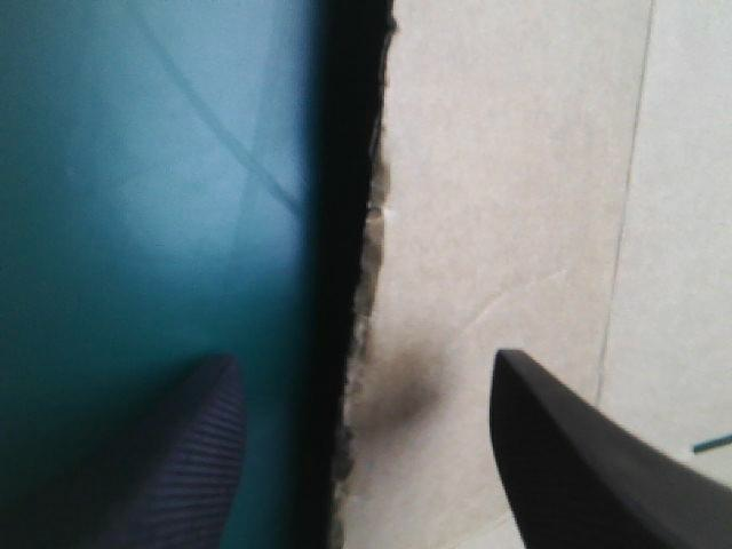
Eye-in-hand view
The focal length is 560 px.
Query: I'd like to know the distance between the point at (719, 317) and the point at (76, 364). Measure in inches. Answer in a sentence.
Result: The point at (76, 364) lies at a distance from the point at (719, 317) of about 8.6 inches.
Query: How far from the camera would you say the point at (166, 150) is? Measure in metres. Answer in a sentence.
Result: The distance from the camera to the point at (166, 150) is 0.109 metres.
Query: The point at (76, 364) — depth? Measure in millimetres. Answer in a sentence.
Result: The point at (76, 364) appears at a camera distance of 110 millimetres.
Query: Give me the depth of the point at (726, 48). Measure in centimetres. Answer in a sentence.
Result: From the viewpoint of this photo, the point at (726, 48) is 18.6 centimetres away.
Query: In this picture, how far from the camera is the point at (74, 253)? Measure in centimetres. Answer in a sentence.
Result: Looking through the camera, the point at (74, 253) is about 10.6 centimetres away.
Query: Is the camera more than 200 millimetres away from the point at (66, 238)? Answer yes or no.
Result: no
